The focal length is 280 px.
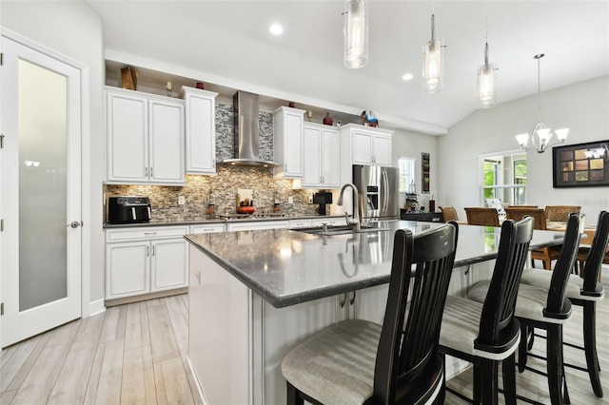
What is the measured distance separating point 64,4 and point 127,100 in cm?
100

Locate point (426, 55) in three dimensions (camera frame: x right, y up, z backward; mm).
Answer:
(937, 1127, -2178)

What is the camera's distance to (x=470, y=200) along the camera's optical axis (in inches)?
260

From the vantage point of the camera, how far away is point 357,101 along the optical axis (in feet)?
17.7

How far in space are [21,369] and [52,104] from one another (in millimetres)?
2235

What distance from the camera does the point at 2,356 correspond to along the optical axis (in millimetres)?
2113

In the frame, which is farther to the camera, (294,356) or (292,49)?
(292,49)

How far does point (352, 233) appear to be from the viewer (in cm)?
203

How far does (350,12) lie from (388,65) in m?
3.10

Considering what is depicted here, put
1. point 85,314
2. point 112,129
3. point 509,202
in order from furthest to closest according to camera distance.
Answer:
point 509,202
point 112,129
point 85,314

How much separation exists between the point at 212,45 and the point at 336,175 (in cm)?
287

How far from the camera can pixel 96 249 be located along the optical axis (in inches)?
118

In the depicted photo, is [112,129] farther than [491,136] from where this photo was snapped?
No

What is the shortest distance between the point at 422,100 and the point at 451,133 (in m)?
1.75

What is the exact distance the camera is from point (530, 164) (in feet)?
18.4

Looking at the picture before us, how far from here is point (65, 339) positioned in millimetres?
2375

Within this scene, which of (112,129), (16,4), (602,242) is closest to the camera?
(602,242)

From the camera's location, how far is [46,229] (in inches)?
102

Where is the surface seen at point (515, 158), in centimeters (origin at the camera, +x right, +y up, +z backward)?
(445, 93, -600)

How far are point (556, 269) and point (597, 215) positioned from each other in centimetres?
509

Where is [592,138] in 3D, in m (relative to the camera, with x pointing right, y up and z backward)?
(4.90, 1.09, -4.84)

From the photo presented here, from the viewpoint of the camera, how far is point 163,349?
2.20m

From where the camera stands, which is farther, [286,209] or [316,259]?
[286,209]
